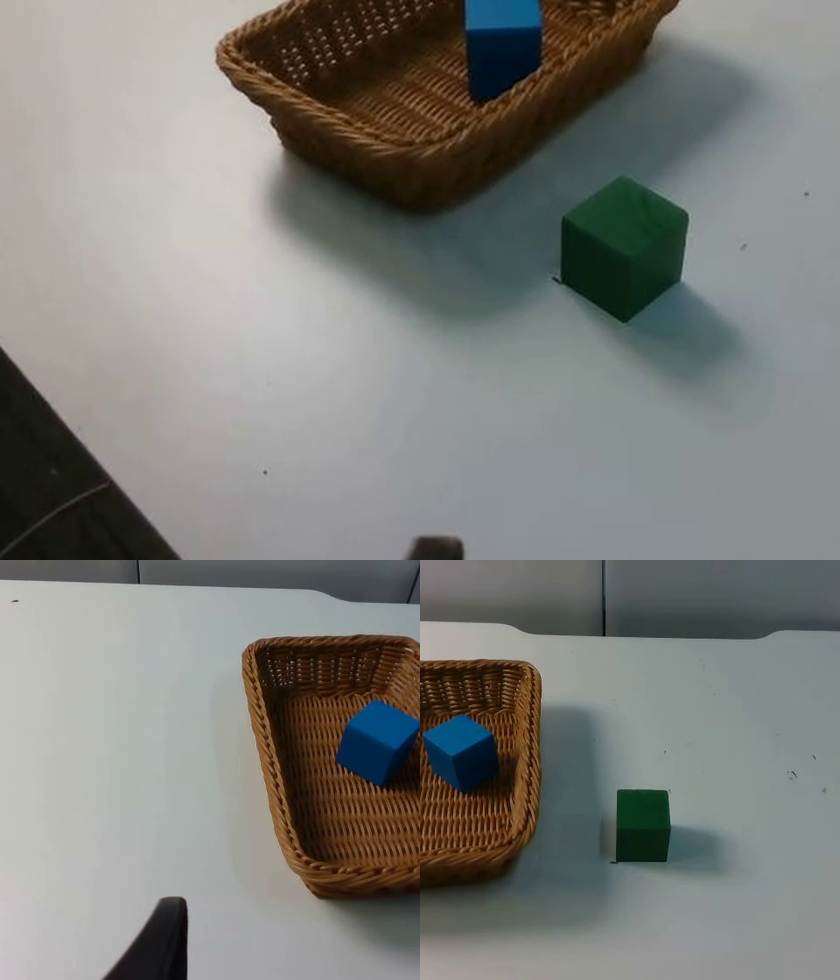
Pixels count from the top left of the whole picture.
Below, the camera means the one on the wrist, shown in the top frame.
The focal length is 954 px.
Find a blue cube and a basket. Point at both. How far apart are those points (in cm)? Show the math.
Blue cube: at (503, 39), depth ≈ 61.9 cm
Basket: at (337, 133), depth ≈ 54.8 cm
Gap across the image ≈ 12.2 cm
Depth gap = 61.9 - 54.8 = 7.1 cm
Distance = √(gap across the image² + depth gap²) = √(12.2² + 7.1²) = 14.1 cm
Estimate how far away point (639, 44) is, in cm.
66.2
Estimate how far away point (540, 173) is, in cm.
62.0
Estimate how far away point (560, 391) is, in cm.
50.0
